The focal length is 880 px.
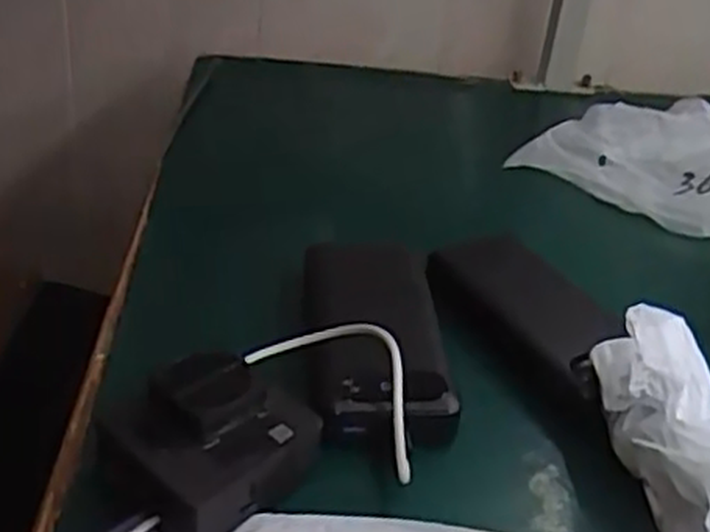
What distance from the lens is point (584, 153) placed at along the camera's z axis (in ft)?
2.44

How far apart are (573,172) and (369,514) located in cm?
40.4

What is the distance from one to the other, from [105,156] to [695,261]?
67.7cm

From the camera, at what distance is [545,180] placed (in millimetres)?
718

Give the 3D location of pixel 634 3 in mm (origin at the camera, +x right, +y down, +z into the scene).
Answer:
(294, -276, 893)

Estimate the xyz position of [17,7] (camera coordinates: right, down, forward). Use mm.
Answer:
(-370, -287, 983)

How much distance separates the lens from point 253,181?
0.94 meters

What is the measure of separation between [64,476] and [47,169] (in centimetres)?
69.7

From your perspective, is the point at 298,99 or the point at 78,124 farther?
the point at 78,124

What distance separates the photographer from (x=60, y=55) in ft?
3.34

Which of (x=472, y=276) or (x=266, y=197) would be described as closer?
(x=472, y=276)

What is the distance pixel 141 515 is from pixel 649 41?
2.515 ft

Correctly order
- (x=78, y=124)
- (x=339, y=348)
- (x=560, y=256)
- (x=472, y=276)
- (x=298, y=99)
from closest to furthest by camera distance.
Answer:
(x=339, y=348)
(x=472, y=276)
(x=560, y=256)
(x=298, y=99)
(x=78, y=124)

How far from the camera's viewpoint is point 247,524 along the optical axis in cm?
40.2

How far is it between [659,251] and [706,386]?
247 mm

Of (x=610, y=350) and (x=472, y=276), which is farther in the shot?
(x=472, y=276)

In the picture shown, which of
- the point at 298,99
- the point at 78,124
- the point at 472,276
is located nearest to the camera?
the point at 472,276

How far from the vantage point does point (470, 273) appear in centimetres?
57.0

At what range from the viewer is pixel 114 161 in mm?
1028

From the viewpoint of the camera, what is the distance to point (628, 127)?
2.422 ft

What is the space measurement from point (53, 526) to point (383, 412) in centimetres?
15.5

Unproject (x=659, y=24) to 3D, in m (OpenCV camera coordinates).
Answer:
(0.331, -0.263, 0.922)

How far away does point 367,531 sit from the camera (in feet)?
1.32
